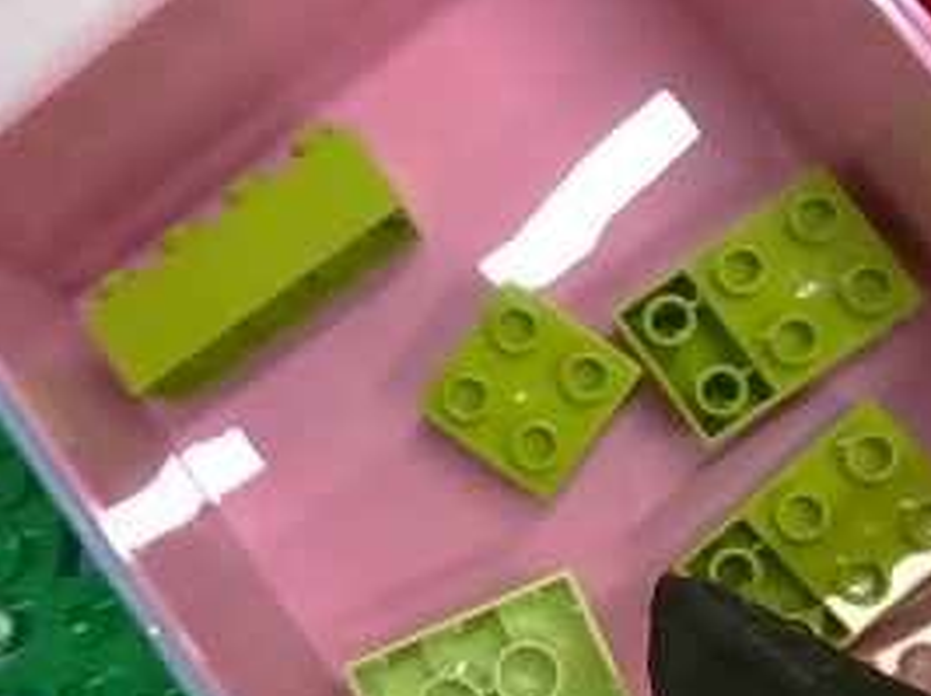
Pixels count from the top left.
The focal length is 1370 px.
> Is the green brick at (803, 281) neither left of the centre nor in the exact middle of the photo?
yes
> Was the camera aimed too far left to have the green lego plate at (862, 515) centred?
yes
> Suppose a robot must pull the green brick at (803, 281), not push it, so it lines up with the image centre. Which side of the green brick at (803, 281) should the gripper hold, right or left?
left
